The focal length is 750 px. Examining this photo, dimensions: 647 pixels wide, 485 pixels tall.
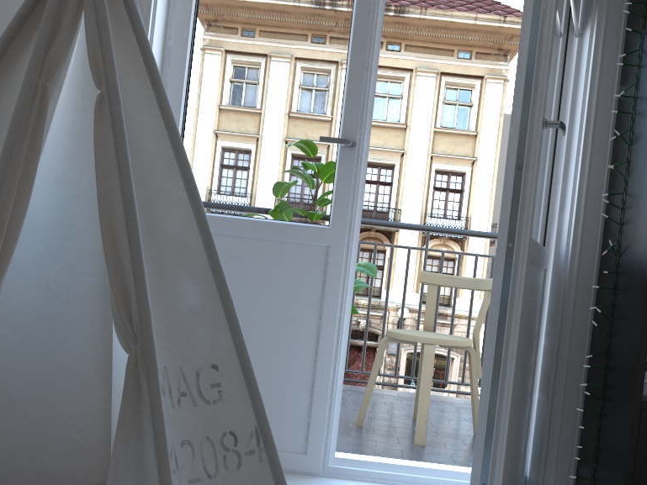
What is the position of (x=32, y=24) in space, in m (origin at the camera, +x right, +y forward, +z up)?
(-0.58, 1.51, 0.44)

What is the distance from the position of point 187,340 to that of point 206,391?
11cm

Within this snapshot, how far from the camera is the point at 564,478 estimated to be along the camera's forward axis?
2102 mm

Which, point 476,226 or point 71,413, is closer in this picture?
point 71,413

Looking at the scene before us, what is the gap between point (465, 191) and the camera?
80.7 feet

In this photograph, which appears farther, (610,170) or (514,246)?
(610,170)

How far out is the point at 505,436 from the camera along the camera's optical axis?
1.70m

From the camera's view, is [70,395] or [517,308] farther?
[70,395]

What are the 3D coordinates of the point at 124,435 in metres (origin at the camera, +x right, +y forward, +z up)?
(-0.33, 1.23, -0.32)

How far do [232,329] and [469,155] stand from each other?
23867mm

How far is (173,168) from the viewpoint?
1523 mm

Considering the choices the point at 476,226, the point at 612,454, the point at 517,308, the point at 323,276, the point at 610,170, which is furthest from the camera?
the point at 476,226

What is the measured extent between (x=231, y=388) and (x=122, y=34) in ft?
2.48

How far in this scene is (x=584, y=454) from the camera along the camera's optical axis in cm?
203

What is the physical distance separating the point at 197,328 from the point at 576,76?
4.71 ft

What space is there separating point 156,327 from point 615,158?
1382 mm

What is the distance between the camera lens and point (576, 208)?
7.01 feet

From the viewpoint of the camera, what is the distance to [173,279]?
4.81 feet

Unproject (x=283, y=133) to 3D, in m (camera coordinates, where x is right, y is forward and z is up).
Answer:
(-0.13, 2.33, 0.34)

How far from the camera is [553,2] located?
1739 millimetres

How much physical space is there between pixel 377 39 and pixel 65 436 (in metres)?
1.49

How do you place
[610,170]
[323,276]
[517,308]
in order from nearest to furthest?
1. [517,308]
2. [610,170]
3. [323,276]

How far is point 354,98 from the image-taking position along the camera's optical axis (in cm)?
232
